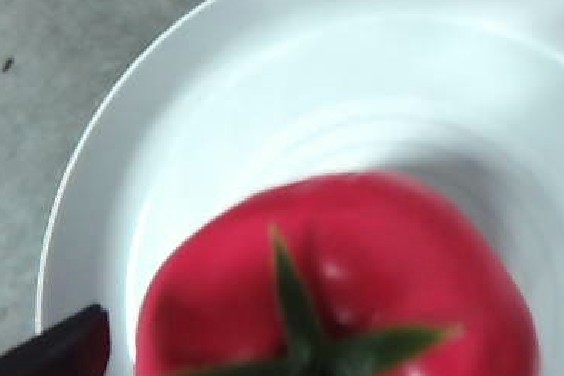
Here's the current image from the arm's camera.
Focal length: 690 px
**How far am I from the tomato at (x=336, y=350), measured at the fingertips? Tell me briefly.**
0.7 centimetres, roughly.

